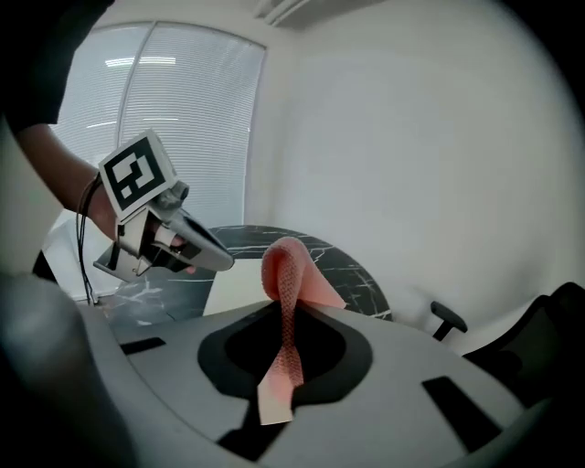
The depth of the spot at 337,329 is 59 mm.
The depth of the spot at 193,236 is 139 mm.
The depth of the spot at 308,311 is 84 mm.
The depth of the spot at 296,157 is 1069 mm.
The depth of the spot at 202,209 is 1093 mm.
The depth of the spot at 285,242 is 103 mm.
